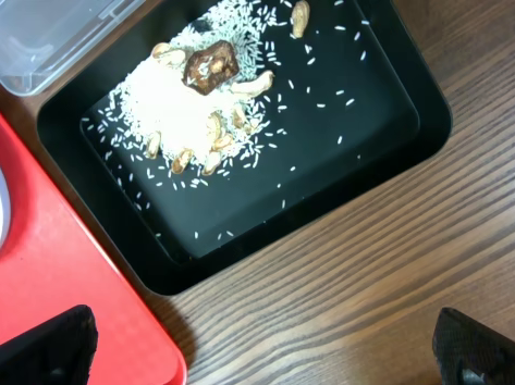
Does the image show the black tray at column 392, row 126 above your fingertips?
Yes.
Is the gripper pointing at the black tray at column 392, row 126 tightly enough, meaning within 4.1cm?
No
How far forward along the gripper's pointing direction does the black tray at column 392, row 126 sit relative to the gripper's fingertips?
19.7cm or so.
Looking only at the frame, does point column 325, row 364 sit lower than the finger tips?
Yes.
